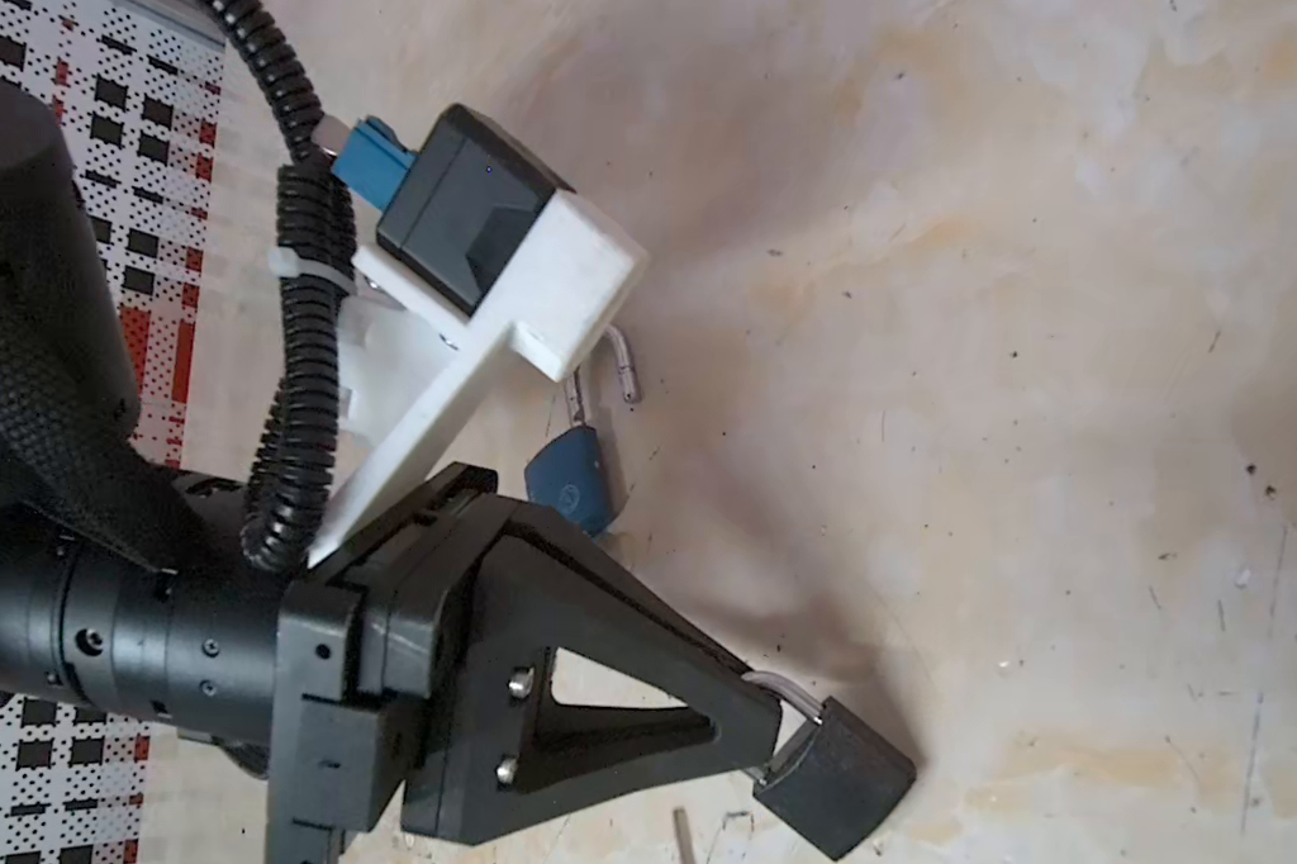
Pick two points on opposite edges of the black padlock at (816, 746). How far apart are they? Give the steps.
Physical size ≈ 3.0 cm
Edge pixels: (768, 808), (846, 710)
Size in pixels = √((846 − 768)² + (808 − 710)²) = 125 px
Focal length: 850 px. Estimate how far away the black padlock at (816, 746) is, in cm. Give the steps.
Distance = focal length × physical size / size in pixels = 850 × 3.0 / 125 = 20.4 cm
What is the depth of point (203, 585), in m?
0.182
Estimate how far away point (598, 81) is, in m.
0.342
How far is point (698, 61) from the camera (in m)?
0.301
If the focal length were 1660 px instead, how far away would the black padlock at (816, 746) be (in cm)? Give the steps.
Distance = focal length × physical size / size in pixels = 1660 × 3.0 / 125 = 39.8 cm
